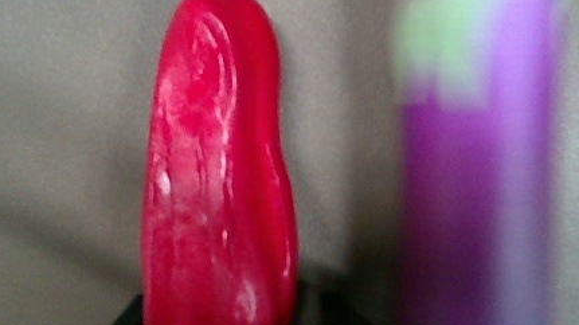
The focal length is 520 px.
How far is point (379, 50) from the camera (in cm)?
13.9
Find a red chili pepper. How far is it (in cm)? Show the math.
Location: (218, 211)
Edges: (143, 220), (295, 231)
Span in the image = √((295 - 143)² + (231 - 220)²) = 152 px
True span ≈ 3.5 cm
Depth = focal length × true span / span in the image = 520 × 3.5 / 152 = 12.0 cm
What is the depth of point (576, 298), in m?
0.153
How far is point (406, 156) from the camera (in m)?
0.141
